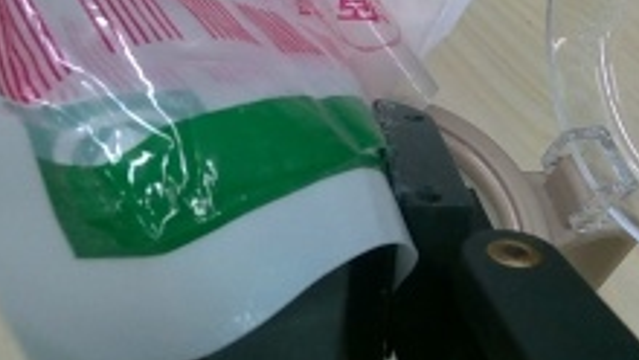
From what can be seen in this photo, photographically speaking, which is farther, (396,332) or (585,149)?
(585,149)

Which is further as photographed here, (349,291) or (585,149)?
(585,149)

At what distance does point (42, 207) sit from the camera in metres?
0.069

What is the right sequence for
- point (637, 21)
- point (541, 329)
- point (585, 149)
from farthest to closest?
point (637, 21) → point (585, 149) → point (541, 329)

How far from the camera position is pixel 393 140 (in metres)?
0.096

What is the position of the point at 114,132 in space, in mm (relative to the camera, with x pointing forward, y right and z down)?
(73, -24, -6)

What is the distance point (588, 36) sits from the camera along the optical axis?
137 mm

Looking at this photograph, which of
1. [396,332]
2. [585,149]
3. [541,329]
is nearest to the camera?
[541,329]

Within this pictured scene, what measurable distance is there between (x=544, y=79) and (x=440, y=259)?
221mm

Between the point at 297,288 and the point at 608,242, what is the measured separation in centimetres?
11.3

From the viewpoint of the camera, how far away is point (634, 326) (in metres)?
0.225

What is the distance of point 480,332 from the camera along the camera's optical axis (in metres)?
0.070

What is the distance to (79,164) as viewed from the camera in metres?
0.071

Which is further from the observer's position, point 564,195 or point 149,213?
point 564,195

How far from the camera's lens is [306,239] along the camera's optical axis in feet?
0.242

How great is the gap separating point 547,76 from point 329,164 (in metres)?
0.226

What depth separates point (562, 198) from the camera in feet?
0.482

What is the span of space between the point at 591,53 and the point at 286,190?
93 mm

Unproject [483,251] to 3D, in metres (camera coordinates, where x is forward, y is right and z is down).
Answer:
(0.076, 0.019, 0.008)

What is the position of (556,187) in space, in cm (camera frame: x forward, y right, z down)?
(14.8, 5.5, 0.1)

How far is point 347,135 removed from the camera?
0.086m

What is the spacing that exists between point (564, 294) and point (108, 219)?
0.049 metres
